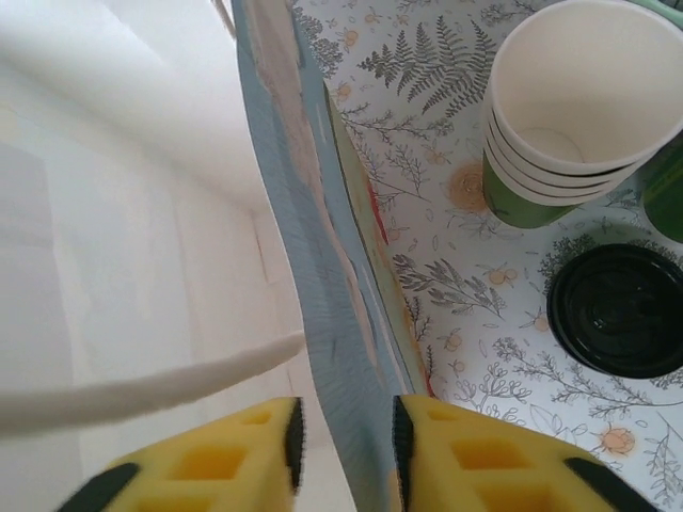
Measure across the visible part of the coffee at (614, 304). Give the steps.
Physical span ≈ 8.9 cm
Edges: (614, 243), (614, 374)
Apparent span = 374 - 243 = 131 px
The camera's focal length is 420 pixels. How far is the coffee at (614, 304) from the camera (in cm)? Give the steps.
Distance = focal length × physical span / apparent span = 420 × 8.9 / 131 = 28.5 cm
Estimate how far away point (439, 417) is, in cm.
7.9
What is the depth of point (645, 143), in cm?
19.9
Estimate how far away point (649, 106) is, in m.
0.197
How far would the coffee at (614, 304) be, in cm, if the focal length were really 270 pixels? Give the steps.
Distance = focal length × physical span / apparent span = 270 × 8.9 / 131 = 18.3 cm
